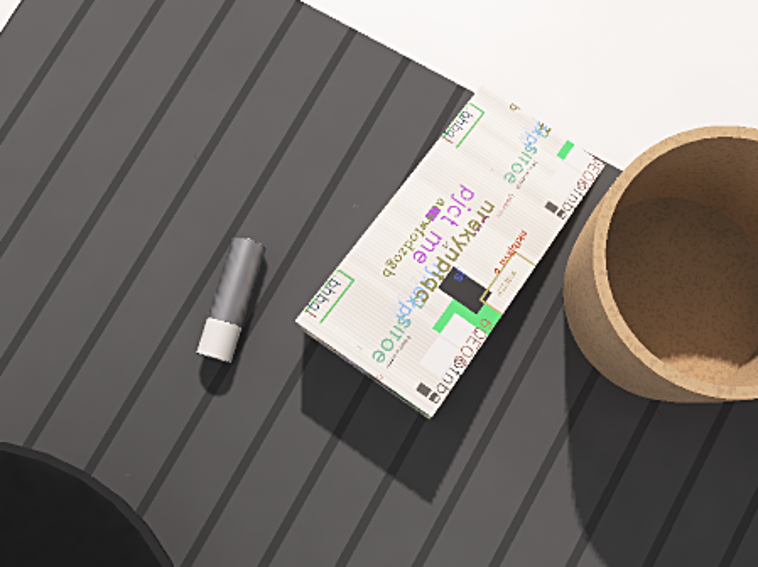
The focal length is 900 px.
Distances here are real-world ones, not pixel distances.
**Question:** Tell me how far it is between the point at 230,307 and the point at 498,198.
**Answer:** 0.119 m

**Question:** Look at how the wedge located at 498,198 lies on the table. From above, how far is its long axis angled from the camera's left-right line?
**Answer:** 55 degrees

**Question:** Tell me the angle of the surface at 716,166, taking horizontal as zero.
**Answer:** 88 degrees

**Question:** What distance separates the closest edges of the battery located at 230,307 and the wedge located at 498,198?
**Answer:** 0.024 m

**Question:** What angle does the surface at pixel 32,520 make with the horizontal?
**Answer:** 34 degrees

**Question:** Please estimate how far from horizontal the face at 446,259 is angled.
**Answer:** 13 degrees

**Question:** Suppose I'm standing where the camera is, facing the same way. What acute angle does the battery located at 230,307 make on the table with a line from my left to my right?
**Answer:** 74 degrees

